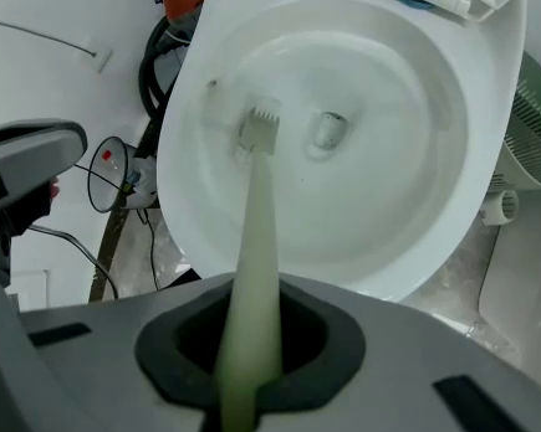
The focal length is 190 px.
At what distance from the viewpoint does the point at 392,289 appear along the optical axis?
0.488 feet

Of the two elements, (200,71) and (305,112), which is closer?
(200,71)

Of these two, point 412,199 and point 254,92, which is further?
point 254,92

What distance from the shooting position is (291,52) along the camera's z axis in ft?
0.780

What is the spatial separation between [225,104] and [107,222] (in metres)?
0.814

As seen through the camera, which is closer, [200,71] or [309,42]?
[200,71]

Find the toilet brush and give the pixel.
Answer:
[256, 180]

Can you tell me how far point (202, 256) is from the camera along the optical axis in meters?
0.191

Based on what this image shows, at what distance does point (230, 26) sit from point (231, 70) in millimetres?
66

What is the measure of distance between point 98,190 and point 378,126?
87.0 cm

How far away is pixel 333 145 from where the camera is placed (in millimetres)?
384

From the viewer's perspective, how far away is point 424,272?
142 mm

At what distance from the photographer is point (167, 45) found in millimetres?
382

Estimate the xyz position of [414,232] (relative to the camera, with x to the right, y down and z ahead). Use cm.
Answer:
(13.4, 2.0, 15.5)

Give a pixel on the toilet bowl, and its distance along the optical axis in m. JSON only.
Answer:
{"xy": [422, 157], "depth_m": 0.196}

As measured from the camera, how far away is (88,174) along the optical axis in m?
0.469

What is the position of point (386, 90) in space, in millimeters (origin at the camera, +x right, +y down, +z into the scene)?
(182, -185, 223)

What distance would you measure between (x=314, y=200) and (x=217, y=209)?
0.152 metres

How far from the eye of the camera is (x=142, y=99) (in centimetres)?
48.9
